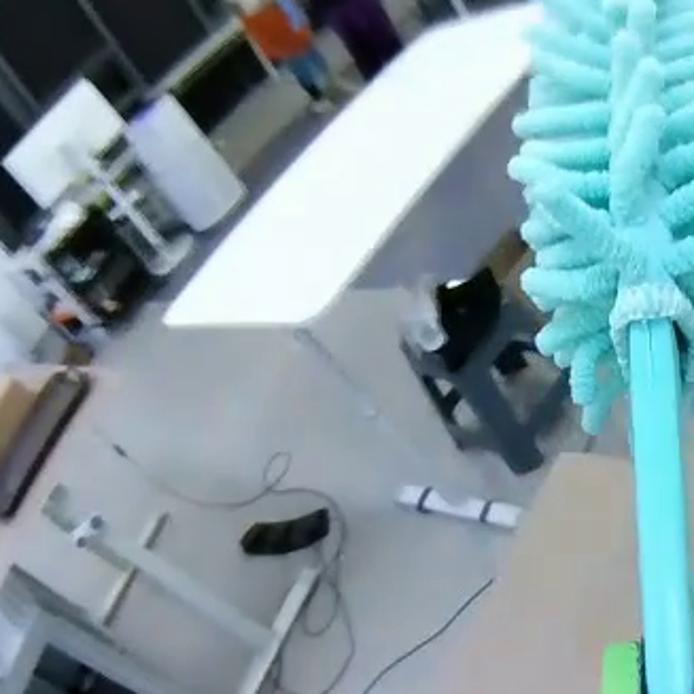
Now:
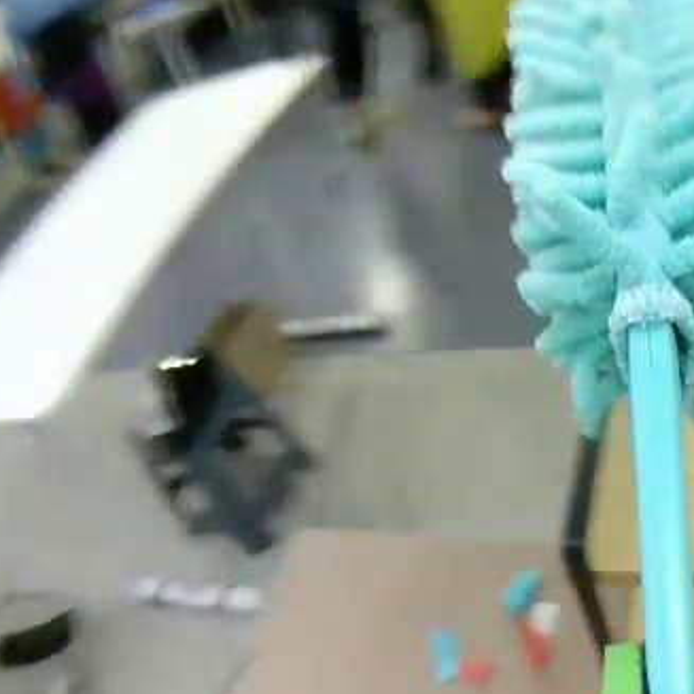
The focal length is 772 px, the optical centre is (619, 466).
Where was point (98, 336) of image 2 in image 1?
[373, 251]
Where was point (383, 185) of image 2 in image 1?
hidden
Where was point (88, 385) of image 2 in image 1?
[357, 299]
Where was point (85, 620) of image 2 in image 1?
[342, 519]
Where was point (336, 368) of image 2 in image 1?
hidden
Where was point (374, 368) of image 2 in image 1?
hidden
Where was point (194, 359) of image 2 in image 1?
[472, 280]
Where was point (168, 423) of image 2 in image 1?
[442, 339]
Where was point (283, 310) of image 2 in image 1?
hidden
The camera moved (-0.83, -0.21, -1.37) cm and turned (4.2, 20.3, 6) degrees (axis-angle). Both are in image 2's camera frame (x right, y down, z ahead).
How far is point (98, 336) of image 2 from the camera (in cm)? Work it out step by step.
Match in image 1: (373, 251)
Lens distortion: too large to triangulate
Depth by eye ≈ 109.6 cm
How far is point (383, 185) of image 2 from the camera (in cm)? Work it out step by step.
Match in image 1: hidden, so can't triangulate
Depth by eye ≈ 287.8 cm
